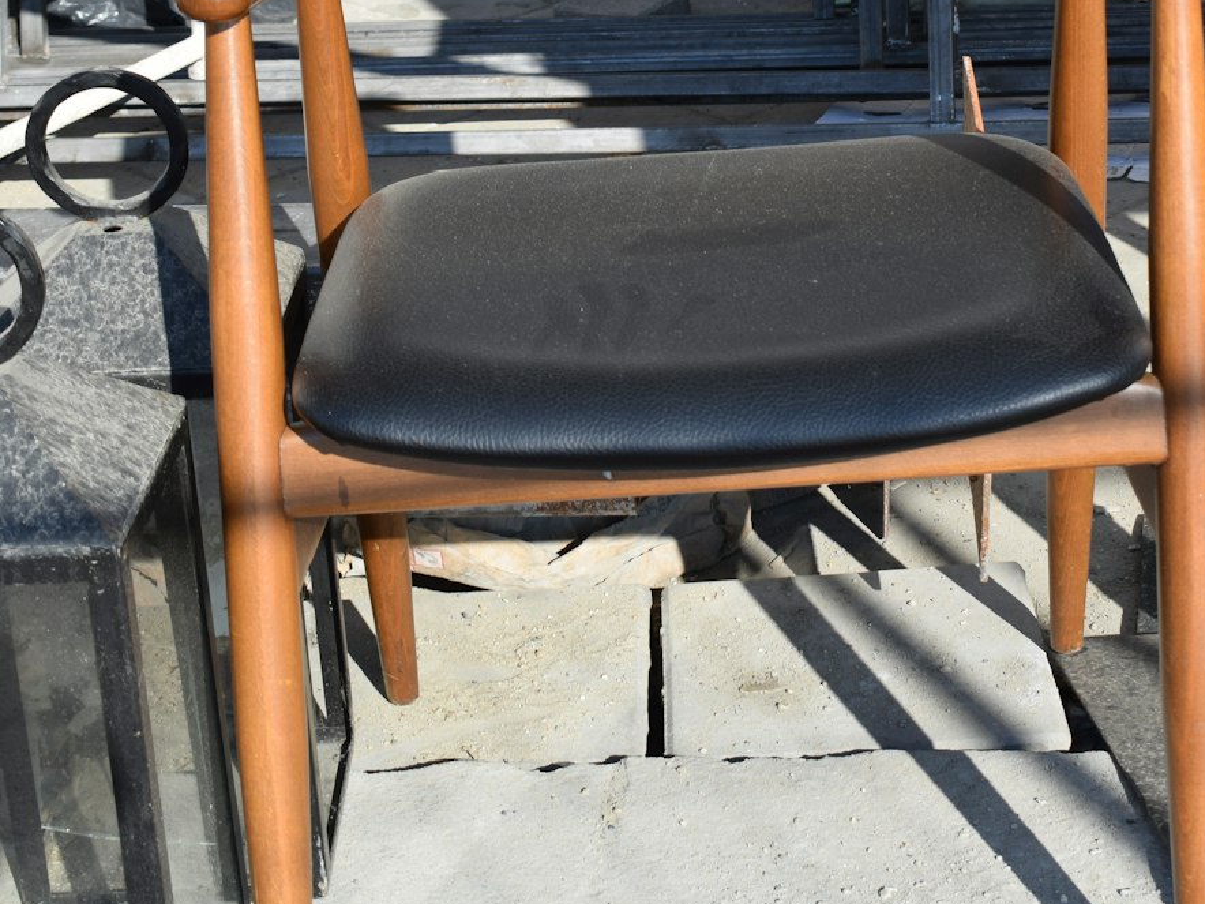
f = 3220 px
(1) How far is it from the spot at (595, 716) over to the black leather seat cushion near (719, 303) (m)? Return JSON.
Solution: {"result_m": 0.54}
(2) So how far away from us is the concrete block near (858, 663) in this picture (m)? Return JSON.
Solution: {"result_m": 2.26}
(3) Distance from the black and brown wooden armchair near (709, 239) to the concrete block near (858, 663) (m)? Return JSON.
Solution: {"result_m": 0.49}
